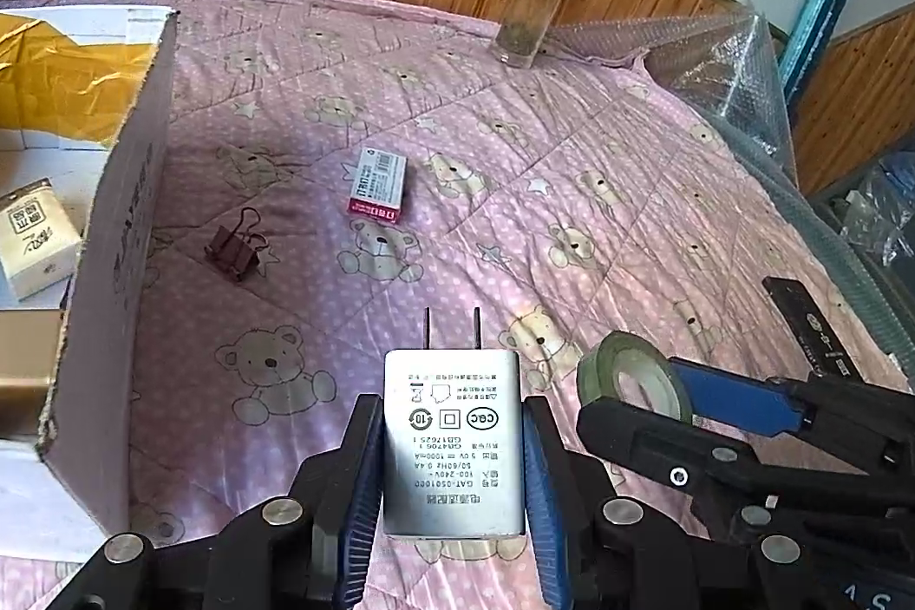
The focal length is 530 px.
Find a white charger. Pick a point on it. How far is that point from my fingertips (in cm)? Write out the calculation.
Where the fingertips would meet: at (449, 411), depth ≈ 13.1 cm
White charger: at (454, 443), depth ≈ 10.9 cm
Ahead = object depth - fingertip depth = 10.9 - 13.1 = -2.2 cm
Right of the fingertips ≈ 0.1 cm
Down from the fingertips ≈ 0.1 cm
Straight-line distance = √(ahead² + right² + down²) = √((-2.2)² + 0.1² + 0.1²) = 2.2 cm
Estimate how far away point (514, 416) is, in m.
0.111
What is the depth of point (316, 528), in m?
0.075
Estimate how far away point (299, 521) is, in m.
0.076
